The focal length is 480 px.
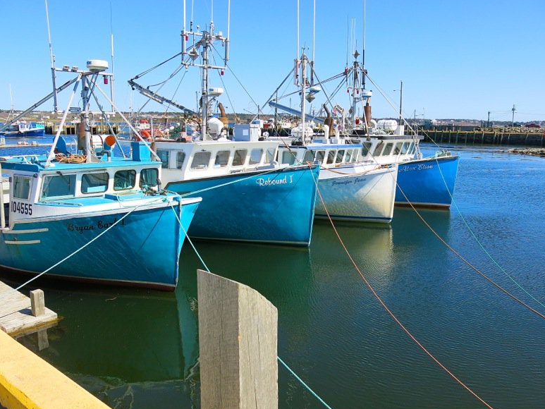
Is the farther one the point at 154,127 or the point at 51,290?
the point at 154,127

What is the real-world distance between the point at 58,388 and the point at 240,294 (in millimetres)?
1947

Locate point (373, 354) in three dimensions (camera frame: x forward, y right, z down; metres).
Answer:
(7.67, 1.62, 2.41)

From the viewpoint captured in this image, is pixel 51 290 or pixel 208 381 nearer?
pixel 208 381

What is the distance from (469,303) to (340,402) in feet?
15.5

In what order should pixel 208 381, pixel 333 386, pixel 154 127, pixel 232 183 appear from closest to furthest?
pixel 208 381
pixel 333 386
pixel 232 183
pixel 154 127

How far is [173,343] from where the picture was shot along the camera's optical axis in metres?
8.11

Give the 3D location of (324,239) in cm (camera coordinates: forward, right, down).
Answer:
(1538, 168, 112)

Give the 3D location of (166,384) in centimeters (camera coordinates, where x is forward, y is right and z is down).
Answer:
(684, -153, 259)

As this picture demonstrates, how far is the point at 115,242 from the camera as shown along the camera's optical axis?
898 centimetres

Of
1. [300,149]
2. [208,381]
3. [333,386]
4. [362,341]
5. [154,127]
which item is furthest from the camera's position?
[154,127]

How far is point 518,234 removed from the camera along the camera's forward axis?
1602cm

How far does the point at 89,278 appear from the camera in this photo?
954 centimetres

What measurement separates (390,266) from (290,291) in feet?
10.8

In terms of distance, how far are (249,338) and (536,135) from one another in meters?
76.2

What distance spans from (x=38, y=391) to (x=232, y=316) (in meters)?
1.89

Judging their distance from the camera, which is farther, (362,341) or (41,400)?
(362,341)

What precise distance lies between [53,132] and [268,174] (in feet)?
224

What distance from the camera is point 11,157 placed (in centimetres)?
1105

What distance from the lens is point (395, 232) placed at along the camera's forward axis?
16613mm

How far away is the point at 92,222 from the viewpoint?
8.72 meters

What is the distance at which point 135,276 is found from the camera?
31.3 feet

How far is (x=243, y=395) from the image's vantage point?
2.50 metres
